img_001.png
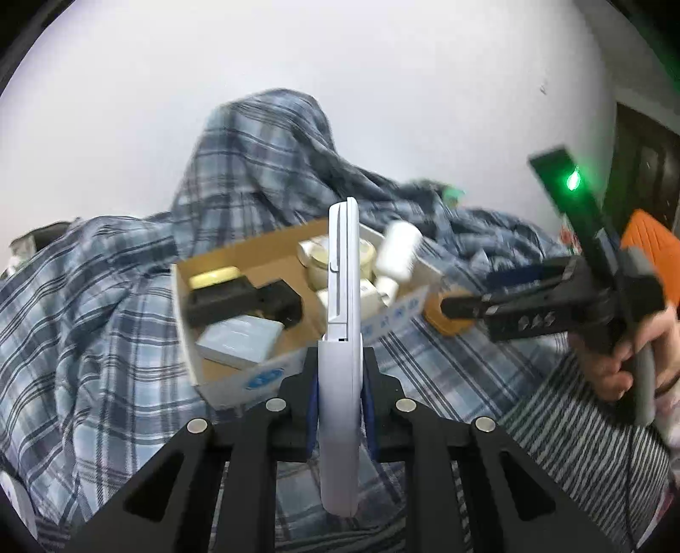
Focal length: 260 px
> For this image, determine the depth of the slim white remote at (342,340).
Roughly 9.3 cm.
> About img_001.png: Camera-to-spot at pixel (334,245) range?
10.1 cm or so.
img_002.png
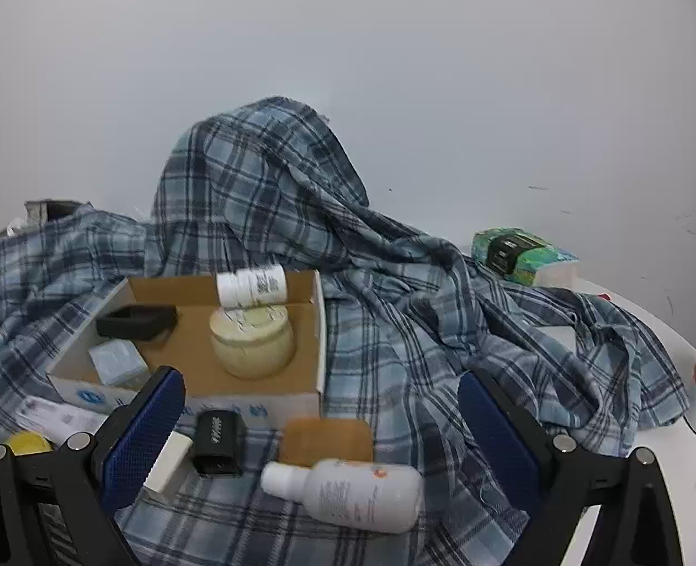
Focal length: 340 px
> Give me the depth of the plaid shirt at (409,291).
Looks like 36.1 cm.
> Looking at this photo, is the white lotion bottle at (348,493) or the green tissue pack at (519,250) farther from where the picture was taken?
The green tissue pack lies farther out.
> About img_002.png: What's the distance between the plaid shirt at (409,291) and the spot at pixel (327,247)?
About 11.2 cm, straight-line.
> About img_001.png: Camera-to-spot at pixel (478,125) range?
The spot at pixel (478,125) sits about 59.8 cm away.
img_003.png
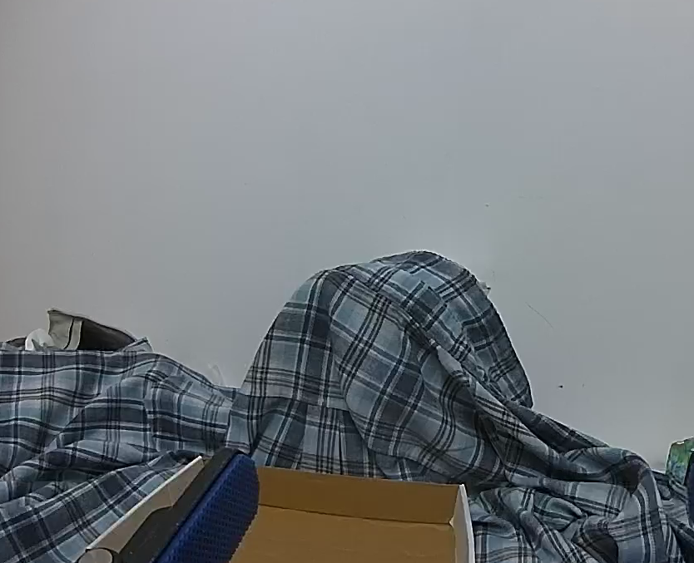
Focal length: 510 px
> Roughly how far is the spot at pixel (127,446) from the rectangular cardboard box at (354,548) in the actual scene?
Approximately 25.2 cm.
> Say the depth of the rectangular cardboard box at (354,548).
35.9 cm.
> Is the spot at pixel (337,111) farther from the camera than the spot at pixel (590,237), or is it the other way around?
The spot at pixel (337,111) is further.
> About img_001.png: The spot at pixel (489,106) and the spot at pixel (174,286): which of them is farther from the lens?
It's the spot at pixel (489,106).
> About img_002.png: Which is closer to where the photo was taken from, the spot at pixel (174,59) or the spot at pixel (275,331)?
The spot at pixel (275,331) is nearer.
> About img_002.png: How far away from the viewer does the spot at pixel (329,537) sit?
I'd say 15.6 cm.
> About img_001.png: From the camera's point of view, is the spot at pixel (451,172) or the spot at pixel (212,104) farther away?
The spot at pixel (451,172) is further.
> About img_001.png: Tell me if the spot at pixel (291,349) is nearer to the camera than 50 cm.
Yes
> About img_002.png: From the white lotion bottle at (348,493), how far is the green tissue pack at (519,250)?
Straight line: 36.6 cm.
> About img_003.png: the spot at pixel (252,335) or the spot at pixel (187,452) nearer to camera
The spot at pixel (187,452), by the look of it.
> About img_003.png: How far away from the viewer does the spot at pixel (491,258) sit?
The spot at pixel (491,258) sits about 55.9 cm away.
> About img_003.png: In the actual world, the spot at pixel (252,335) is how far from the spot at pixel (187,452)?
About 21.1 cm, straight-line.
